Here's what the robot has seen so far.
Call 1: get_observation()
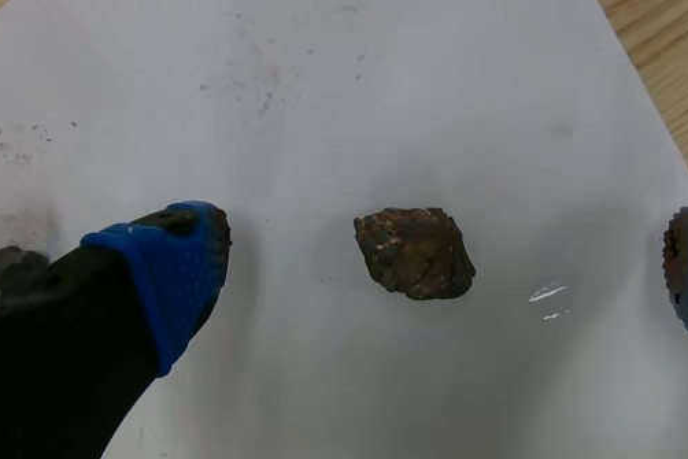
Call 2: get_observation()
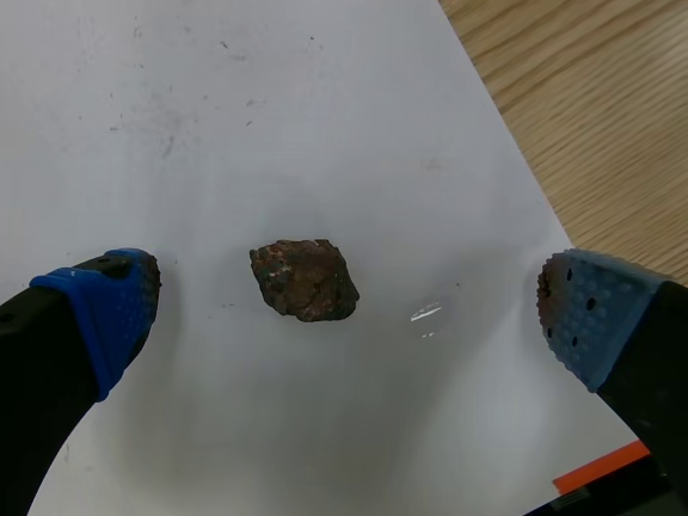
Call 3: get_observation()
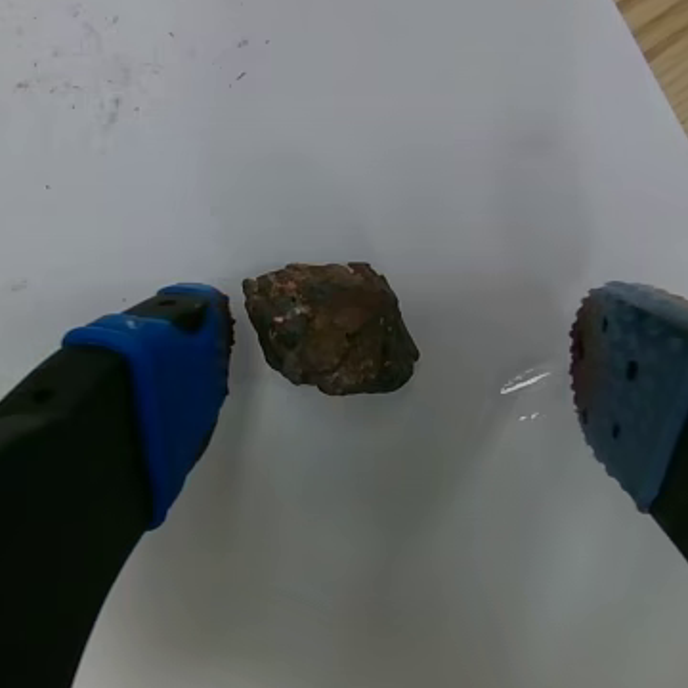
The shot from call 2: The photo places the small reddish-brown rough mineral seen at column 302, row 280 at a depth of 4 inches.
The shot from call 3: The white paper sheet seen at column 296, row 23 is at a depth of 4 inches.
